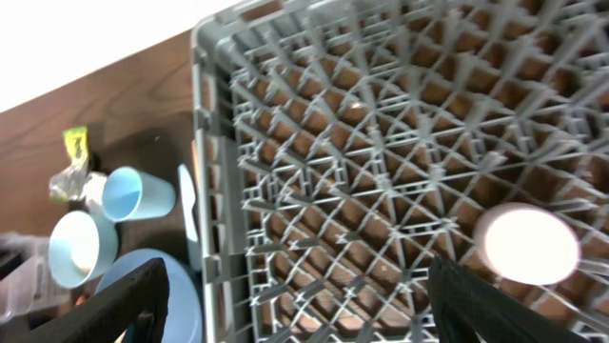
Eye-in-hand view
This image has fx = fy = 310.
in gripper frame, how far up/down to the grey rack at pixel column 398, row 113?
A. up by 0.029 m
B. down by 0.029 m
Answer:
B
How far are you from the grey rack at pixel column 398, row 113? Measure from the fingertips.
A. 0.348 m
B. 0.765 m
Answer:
A
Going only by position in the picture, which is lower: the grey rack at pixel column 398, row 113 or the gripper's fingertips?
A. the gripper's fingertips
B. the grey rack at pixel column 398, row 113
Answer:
A
